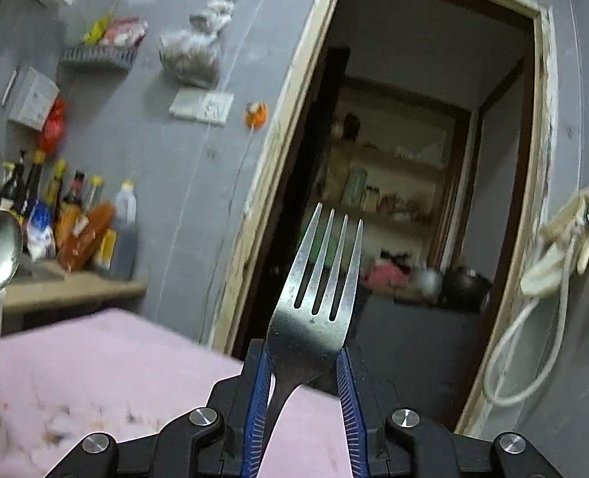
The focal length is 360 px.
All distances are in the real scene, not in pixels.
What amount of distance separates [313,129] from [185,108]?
0.897 m

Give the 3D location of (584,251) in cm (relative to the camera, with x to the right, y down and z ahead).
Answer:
(57.4, 1.6, 53.7)

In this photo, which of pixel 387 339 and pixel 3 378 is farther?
pixel 387 339

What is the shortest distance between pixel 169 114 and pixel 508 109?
1.525 metres

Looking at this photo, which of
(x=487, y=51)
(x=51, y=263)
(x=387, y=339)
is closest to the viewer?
(x=51, y=263)

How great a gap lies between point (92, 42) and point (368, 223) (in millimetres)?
1760

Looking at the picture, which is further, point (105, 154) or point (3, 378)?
point (105, 154)

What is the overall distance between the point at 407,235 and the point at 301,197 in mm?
796

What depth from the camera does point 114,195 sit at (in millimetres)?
913

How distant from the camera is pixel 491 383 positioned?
2.476ft

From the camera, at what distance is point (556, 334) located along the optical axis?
24.89 inches

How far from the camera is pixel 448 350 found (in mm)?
1157

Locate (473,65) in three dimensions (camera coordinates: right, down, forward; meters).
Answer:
(1.051, -1.046, 1.750)

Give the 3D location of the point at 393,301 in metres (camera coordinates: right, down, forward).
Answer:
(0.337, 0.212, 1.169)

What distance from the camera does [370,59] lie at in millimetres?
2031

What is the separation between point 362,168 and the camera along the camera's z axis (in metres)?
2.167

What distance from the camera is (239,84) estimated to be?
0.895 meters

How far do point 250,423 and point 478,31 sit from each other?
6.622 feet

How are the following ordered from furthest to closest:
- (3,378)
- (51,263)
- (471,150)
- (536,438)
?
(471,150), (51,263), (536,438), (3,378)

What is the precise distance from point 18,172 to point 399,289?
134.3cm

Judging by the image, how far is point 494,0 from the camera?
86.9 cm

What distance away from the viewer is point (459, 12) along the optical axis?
1.365 m
